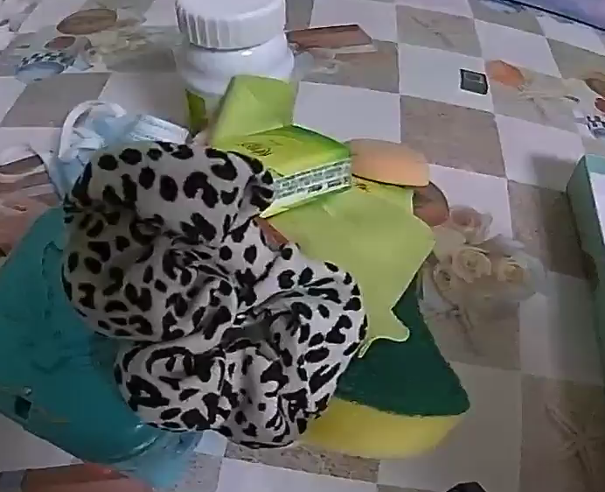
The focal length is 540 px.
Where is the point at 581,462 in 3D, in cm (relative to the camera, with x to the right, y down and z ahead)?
(12.6, 8.7, 19.8)

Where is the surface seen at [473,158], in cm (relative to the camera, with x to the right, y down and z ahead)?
(9.9, -5.2, 29.7)

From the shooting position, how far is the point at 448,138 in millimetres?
306

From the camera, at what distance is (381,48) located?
0.357 meters

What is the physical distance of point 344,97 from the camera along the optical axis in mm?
323

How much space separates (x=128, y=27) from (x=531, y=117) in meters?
0.293

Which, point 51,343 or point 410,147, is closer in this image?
point 51,343

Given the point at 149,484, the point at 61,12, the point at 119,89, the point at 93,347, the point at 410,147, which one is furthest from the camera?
the point at 61,12

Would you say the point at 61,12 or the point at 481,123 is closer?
the point at 481,123

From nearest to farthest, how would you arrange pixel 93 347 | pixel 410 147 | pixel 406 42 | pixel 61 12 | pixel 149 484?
pixel 93 347 < pixel 149 484 < pixel 410 147 < pixel 406 42 < pixel 61 12

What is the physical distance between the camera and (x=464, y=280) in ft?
0.814

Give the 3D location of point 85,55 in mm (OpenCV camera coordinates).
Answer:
(-152, -145, 355)

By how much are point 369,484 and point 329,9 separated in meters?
0.336

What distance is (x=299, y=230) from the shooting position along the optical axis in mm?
143

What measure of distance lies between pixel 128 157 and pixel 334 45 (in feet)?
0.966

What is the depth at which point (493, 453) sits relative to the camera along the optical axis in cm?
20.0

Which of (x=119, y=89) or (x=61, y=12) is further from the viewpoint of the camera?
(x=61, y=12)

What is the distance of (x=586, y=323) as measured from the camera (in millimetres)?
237

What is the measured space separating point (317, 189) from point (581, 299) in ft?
0.570

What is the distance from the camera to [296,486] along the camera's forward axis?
19.1 centimetres

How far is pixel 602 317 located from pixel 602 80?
22.7 centimetres

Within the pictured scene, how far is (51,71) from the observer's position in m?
0.345

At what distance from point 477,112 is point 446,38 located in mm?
84
